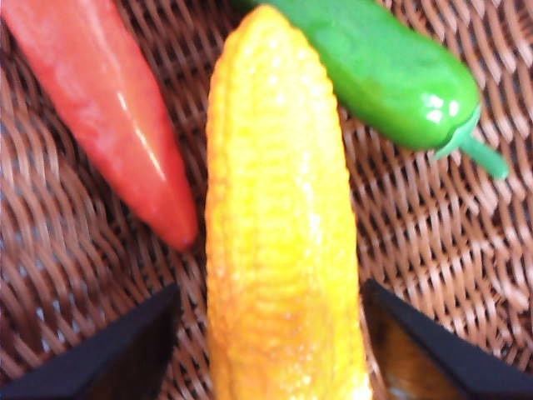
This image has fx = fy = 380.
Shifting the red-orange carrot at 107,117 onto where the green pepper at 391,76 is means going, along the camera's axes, 90 mm right, 13 mm up and 1 mm back.
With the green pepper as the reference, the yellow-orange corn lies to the left in the picture.
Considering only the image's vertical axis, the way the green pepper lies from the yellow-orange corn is up.
